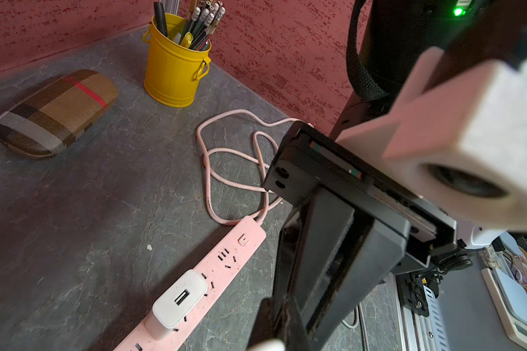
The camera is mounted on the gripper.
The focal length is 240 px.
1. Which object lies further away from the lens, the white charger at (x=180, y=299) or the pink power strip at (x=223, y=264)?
the pink power strip
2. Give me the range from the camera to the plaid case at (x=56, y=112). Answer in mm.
296 mm
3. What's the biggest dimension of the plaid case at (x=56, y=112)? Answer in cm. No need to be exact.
16 cm
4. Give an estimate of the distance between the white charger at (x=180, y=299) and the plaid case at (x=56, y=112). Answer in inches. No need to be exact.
11 in
